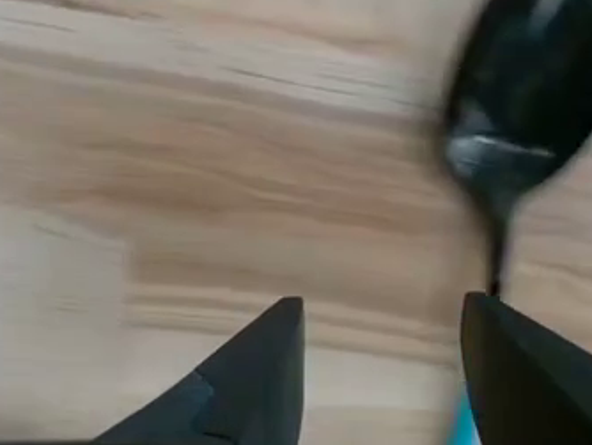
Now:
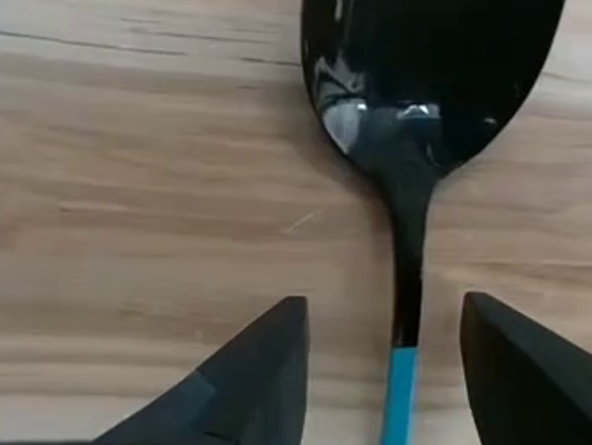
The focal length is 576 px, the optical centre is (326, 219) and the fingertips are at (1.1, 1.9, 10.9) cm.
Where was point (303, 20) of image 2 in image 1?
[450, 77]
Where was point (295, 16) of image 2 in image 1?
[436, 74]
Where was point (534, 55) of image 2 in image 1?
out of view
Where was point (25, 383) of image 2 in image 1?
[213, 323]
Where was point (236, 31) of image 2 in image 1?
[392, 81]
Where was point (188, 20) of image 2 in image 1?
[361, 72]
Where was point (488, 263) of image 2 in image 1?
[547, 262]
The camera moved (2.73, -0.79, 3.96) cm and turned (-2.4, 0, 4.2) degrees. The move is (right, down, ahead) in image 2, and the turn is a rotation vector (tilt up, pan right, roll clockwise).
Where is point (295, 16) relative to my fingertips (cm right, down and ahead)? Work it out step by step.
Match in image 1: (436, 74)
Lens distortion: small
Without the rotation = (436, 74) rotated by (2.4, 0, -4.2) degrees = (425, 40)
Parallax in x = 425 − 295 = 130 px
Pixels from centre = 425 − 326 = 99 px
Depth = (focal length × move right − pixels from centre × move ahead) / parallax = (576 × 2.73 − 99 × 3.96) / 130 = (1572.48 − 392.04) / 130 = 1180.44 / 130 = 9.1 cm
Right of the camera = (x − centre x) × depth / focal length = (295 − 326) × 9.1 / 576 = -0.5 cm
Down from the camera = (y − centre y) × depth / focal length = (16 − 219) × 9.1 / 576 = -3.2 cm
Offset = (right, down, depth) − fingertips = (-0.5, -3.2, 9.1) − (1.1, 1.9, 10.9) = (-1.6, -5.1, -1.8) cm
Would the fingertips close on that exact spot? no
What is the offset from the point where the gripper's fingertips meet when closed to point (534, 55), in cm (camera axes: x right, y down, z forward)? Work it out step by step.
Match in image 1: out of view, so can't triangulate
Depth by eye ≈ 9.7 cm
Right of the camera = (x − centre x) × depth / focal length = (534 − 326) × 9.7 / 576 = 3.5 cm
Down from the camera = (y − centre y) × depth / focal length = (55 − 219) × 9.7 / 576 = -2.8 cm
Offset = (right, down, depth) − fingertips = (3.5, -2.8, 9.7) − (1.1, 1.9, 10.9) = (2.4, -4.7, -1.2) cm
Would the fingertips close on that exact spot? no
